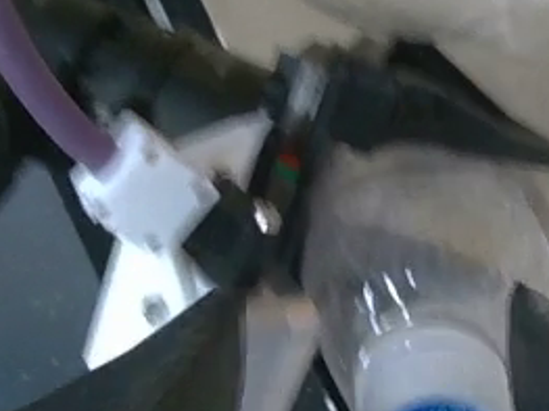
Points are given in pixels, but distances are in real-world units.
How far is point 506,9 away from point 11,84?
0.147 m

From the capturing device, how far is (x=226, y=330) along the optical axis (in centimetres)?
12.7

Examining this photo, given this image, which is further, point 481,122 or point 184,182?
point 481,122

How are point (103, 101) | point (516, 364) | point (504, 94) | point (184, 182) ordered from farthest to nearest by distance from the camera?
1. point (504, 94)
2. point (103, 101)
3. point (184, 182)
4. point (516, 364)

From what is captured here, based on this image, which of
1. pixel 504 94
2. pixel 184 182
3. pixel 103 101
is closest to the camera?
pixel 184 182

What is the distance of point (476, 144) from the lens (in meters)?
0.255

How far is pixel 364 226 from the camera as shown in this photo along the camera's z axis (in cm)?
19.5

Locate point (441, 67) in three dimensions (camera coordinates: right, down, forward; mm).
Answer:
(59, -49, 287)

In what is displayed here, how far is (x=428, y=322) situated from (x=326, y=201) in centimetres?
5.2

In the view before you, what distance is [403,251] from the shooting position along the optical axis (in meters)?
0.188

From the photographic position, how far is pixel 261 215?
17.3cm

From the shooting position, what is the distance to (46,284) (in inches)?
20.50

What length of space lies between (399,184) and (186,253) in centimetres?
7.2

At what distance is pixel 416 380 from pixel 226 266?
4.6 centimetres

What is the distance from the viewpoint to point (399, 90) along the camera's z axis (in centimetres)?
21.4

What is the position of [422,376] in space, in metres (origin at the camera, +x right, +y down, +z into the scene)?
(0.028, 0.032, 0.150)

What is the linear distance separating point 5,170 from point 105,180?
7.0cm

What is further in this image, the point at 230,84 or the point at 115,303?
the point at 230,84

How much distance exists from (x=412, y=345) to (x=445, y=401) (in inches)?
0.65

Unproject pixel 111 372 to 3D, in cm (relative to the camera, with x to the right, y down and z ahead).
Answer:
(-2.0, 2.0, 10.4)

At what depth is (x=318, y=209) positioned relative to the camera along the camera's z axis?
20.5cm

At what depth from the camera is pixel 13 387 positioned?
0.558 m
